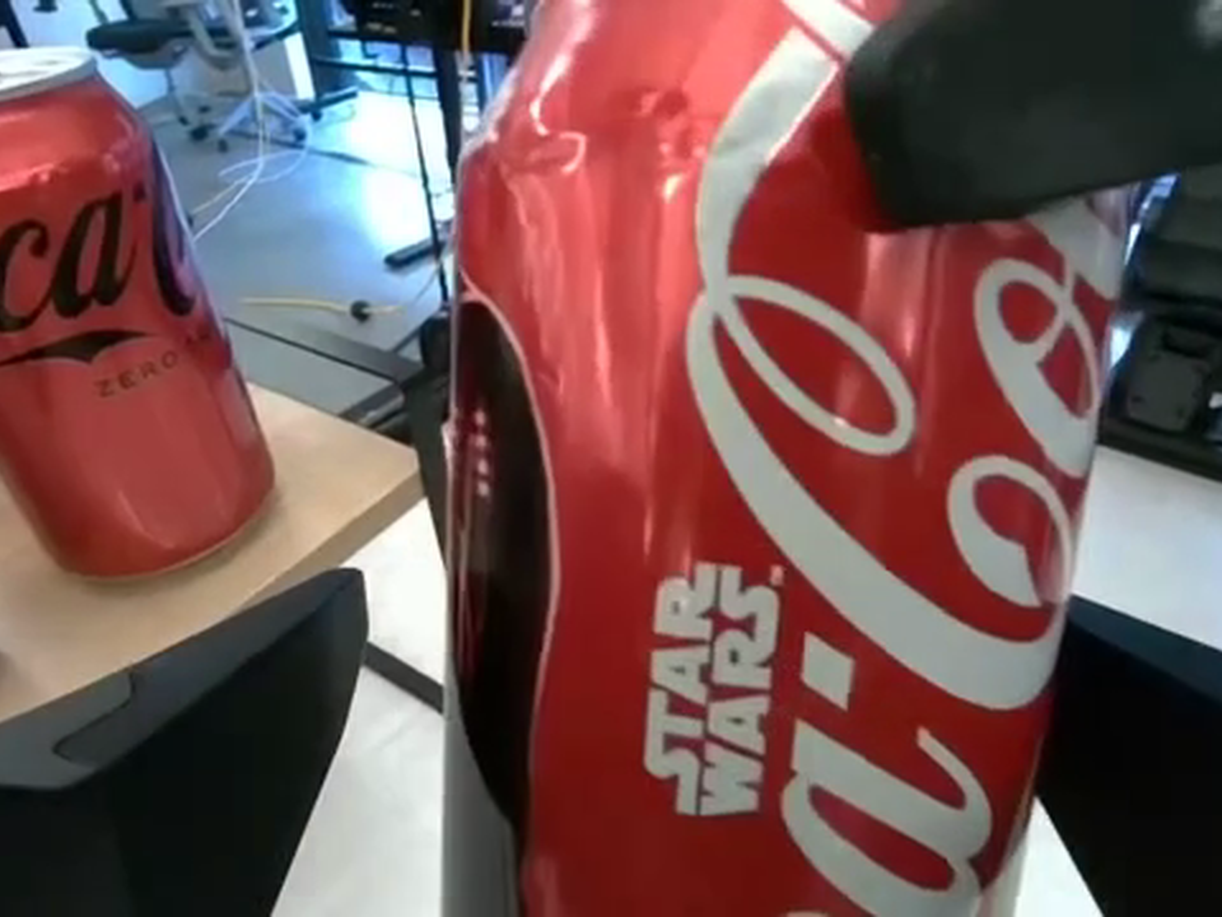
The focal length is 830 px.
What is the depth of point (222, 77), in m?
4.091
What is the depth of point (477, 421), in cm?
7.0
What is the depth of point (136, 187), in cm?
17.8
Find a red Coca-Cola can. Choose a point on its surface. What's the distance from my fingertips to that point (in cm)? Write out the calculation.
Where the fingertips would meet: at (644, 611), depth ≈ 11.0 cm
Red Coca-Cola can: at (777, 390), depth ≈ 5.9 cm
Forward = object depth - fingertip depth = 5.9 - 11.0 = -5.1 cm
Right of the fingertips ≈ 0.5 cm
Down from the fingertips ≈ -2.5 cm
Distance = √(forward² + right² + down²) = √((-5.1)² + 0.5² + (-2.5)²) = 5.7 cm
